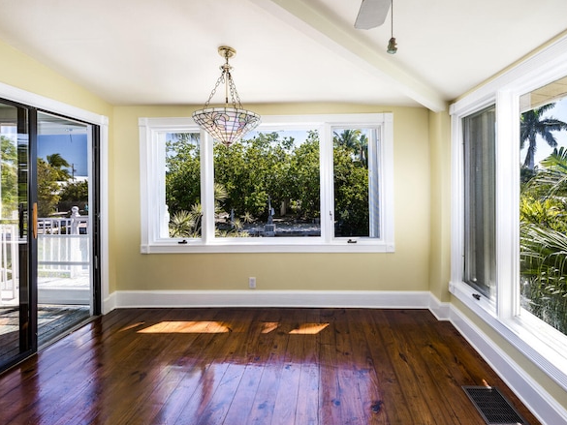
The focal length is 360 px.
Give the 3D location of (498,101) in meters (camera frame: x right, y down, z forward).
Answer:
(1.61, -0.83, 2.65)

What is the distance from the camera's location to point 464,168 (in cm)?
343

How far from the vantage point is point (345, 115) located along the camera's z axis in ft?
13.2

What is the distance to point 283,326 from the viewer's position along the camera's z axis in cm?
352

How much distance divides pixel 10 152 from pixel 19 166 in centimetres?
13

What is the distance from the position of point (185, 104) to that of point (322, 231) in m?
2.12

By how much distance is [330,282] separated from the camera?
4.10 meters

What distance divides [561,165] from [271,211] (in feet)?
9.16

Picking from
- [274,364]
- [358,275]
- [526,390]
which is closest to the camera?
[526,390]

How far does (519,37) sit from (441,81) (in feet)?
3.23

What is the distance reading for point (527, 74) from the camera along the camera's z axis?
2.29 metres

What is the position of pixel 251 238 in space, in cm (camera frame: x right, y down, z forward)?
(-38, 31, 425)

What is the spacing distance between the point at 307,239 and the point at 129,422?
2563 millimetres

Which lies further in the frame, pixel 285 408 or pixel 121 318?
pixel 121 318

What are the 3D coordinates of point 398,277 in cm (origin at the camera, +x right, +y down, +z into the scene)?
(132, 74, 404)

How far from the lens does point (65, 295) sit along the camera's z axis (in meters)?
3.54

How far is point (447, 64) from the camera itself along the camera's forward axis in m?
2.66

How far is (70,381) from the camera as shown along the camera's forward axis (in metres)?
2.56

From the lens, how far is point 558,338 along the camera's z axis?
6.96 feet

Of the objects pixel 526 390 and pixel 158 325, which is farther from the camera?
pixel 158 325

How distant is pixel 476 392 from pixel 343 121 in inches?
113

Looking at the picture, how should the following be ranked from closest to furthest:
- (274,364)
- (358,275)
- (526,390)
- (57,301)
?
(526,390) → (274,364) → (57,301) → (358,275)

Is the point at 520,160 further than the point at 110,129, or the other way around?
the point at 110,129
